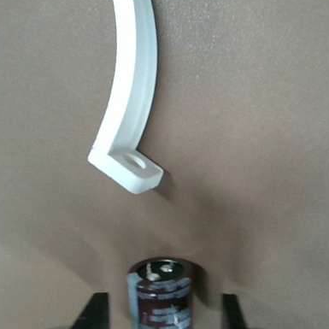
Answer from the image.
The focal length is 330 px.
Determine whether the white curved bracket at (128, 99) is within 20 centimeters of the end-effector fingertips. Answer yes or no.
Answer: Yes.
